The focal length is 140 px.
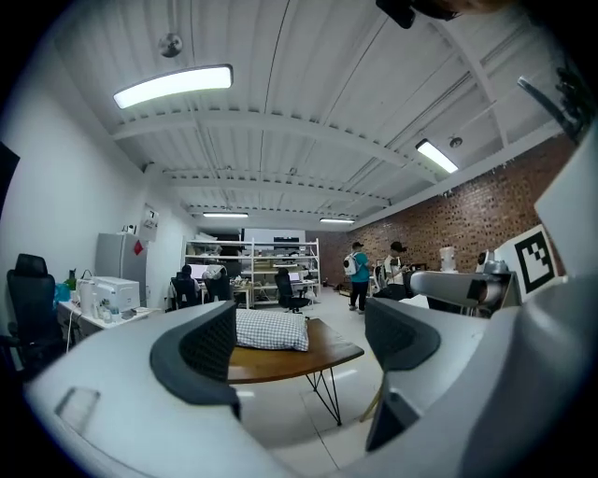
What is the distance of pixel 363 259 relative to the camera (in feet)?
9.818
